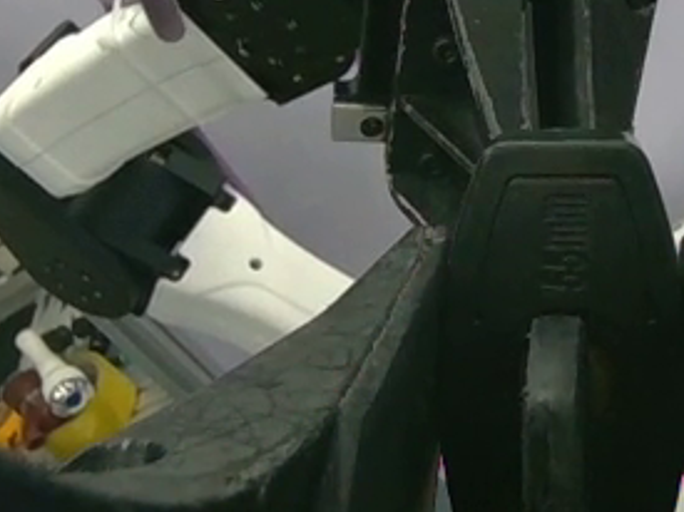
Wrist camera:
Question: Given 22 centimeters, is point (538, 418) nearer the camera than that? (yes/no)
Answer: yes

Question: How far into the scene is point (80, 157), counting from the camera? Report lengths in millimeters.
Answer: Estimated at 517 millimeters.

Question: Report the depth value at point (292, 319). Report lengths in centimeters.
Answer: 58.7 centimeters, roughly.

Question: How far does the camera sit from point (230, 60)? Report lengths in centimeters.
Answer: 40.9 centimeters or so.

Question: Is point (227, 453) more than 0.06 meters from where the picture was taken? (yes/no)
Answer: yes

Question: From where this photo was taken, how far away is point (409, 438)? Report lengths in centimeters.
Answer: Estimated at 11.6 centimeters.

